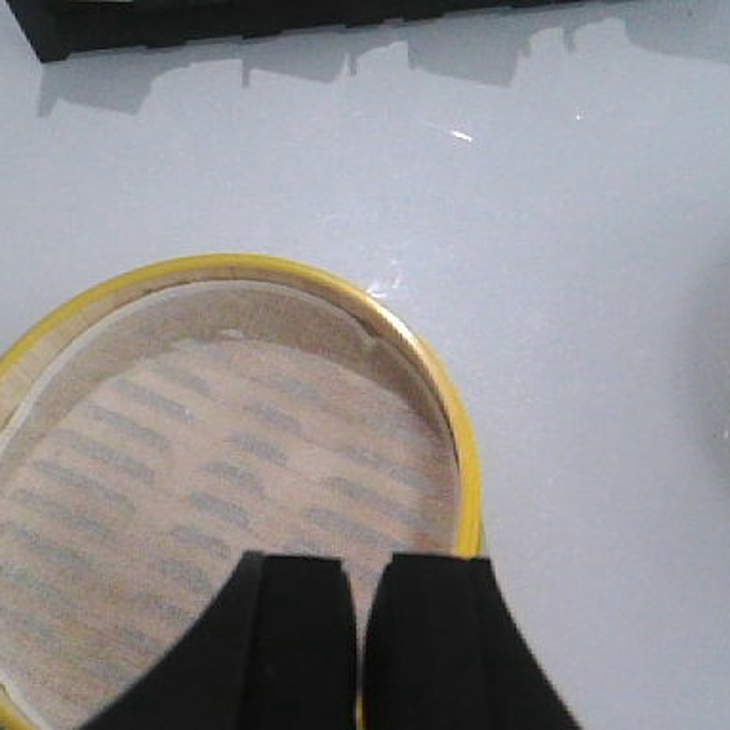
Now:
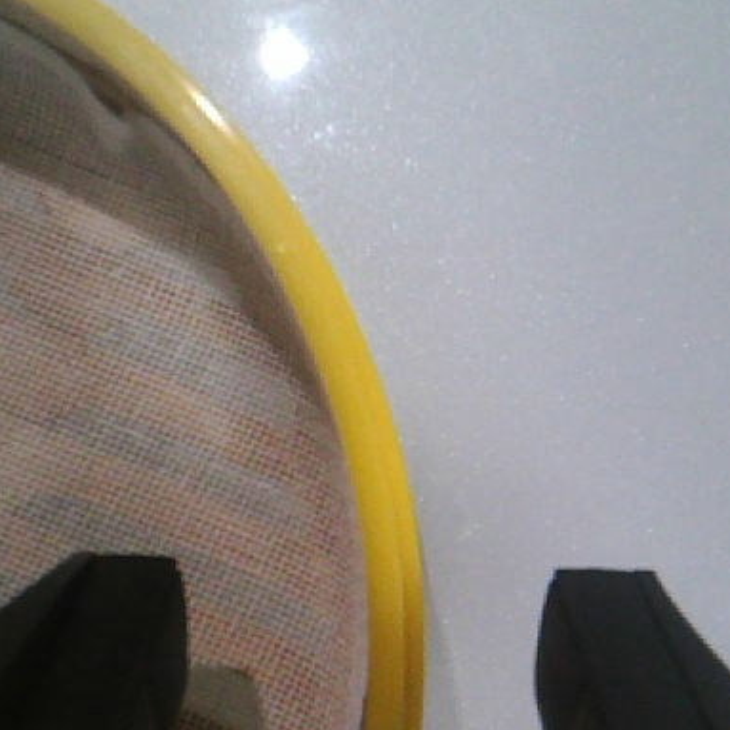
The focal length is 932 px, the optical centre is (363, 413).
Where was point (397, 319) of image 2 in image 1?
hidden
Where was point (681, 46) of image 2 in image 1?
[594, 318]
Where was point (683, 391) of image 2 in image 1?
[597, 455]
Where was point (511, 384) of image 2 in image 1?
[522, 452]
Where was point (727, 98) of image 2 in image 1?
[614, 338]
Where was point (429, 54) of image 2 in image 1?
[485, 321]
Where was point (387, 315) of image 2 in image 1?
hidden
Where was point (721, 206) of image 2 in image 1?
[613, 381]
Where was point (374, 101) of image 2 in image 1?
[461, 340]
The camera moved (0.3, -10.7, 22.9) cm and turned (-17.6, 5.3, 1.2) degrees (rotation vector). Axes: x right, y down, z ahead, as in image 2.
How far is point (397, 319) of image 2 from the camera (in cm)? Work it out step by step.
Same point in image 1: hidden, so can't triangulate
Depth by eye ≈ 18.8 cm
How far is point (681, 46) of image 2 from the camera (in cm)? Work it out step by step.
Same point in image 1: (594, 318)
Lens distortion: small
Without the rotation = (594, 318) rotated by (17.6, -5.3, -1.2) degrees = (514, 10)
Disparity in x = 514 − 681 = -167 px
Pixels from centre = 514 − 363 = 151 px
Depth = (focal length × move right − pixels from centre × move ahead) / disparity = (932 × 0.3 − 151 × 22.9) / (-167) = (279.6 − 3457.9) / (-167) = -3178.3 / (-167) = 19.0 cm
